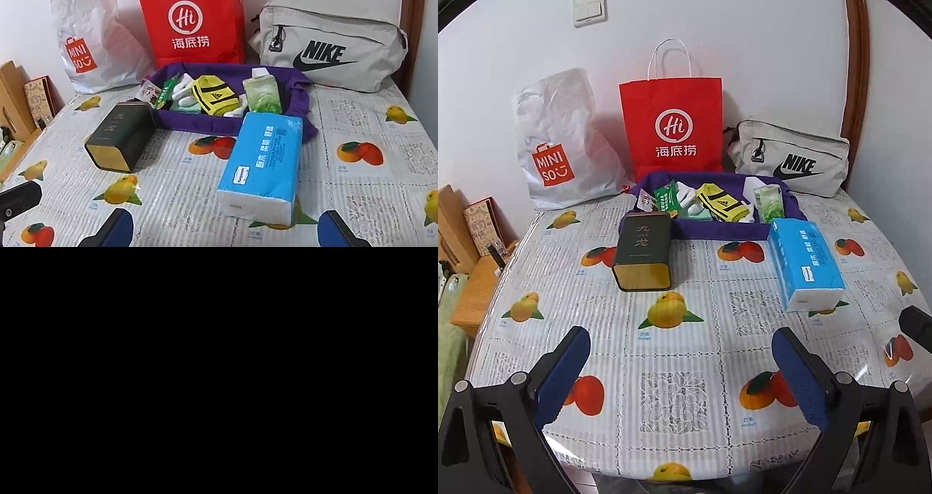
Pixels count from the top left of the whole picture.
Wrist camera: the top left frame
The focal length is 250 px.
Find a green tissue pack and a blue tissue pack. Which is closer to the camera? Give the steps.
Green tissue pack: at (263, 97), depth ≈ 43.1 cm
Blue tissue pack: at (263, 166), depth ≈ 29.7 cm
Compare the depths: 29.7 < 43.1
Answer: blue tissue pack
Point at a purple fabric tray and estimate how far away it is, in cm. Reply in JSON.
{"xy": [204, 127], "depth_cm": 43.9}
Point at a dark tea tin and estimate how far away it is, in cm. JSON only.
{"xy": [121, 137], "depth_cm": 37.0}
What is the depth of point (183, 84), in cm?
51.0
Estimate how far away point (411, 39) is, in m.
0.53
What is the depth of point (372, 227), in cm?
26.9
